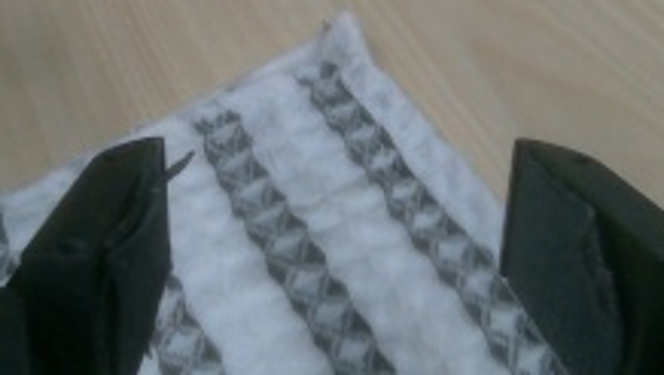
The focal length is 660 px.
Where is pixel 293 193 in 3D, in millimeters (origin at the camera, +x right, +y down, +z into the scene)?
(-11, 1, 179)

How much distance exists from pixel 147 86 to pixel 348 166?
0.220 ft

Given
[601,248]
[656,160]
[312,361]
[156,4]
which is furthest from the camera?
[156,4]

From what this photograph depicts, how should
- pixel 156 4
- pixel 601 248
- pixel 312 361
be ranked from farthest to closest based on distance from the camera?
1. pixel 156 4
2. pixel 312 361
3. pixel 601 248

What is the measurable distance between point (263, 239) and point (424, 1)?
98 mm

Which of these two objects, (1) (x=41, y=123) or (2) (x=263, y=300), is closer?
(2) (x=263, y=300)

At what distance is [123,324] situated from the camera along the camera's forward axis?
0.07m

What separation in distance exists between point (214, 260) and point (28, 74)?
0.09 m

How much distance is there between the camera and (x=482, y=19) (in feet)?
0.69

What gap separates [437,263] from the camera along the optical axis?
17.0 cm

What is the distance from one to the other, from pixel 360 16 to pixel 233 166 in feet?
0.22

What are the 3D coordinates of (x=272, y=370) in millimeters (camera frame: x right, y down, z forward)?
(-14, 42, 157)

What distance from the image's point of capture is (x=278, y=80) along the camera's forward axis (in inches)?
7.72

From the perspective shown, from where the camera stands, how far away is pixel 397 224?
175 millimetres

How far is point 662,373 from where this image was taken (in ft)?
0.25

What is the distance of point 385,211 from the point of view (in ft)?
0.58

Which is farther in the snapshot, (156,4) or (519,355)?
(156,4)

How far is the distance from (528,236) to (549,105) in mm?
106

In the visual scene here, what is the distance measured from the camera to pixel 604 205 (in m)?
0.08

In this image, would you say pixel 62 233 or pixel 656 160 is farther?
pixel 656 160

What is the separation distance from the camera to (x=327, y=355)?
158mm

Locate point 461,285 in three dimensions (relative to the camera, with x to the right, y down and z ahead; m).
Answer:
(0.031, 0.024, 0.167)
